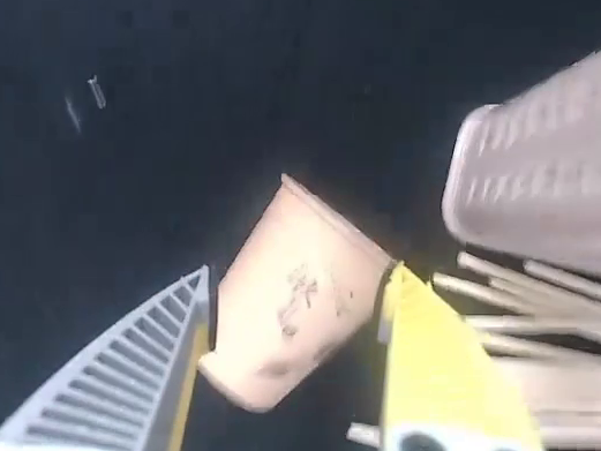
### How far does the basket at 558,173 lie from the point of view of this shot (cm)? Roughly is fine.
It's 19 cm away.

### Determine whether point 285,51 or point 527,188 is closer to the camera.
Point 527,188 is closer.

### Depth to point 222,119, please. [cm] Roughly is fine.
The camera is 28 cm from point 222,119.

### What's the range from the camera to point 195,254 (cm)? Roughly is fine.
28 cm or so.

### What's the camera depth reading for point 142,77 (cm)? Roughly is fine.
Roughly 28 cm.

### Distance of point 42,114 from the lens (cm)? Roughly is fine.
Around 28 cm.

